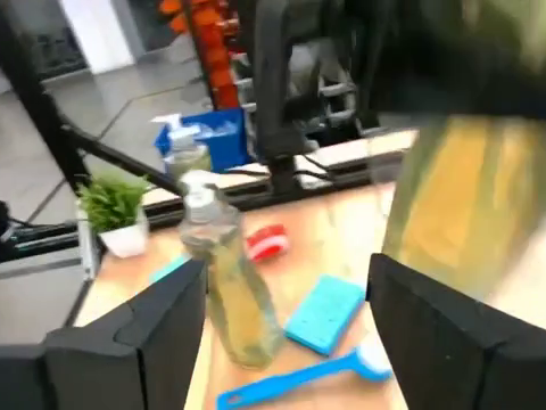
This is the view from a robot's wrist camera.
### Ignoring left-right and up-down, how far ahead of the fingers along the tool axis is the standing soap bottle in meters? Answer in JSON.
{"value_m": 0.230}

### what's the in-plane offset to the standing soap bottle from the tool tip's line
(in meters) Answer in JSON. Use signs: + is right and down.
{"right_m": -0.036, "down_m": 0.160}

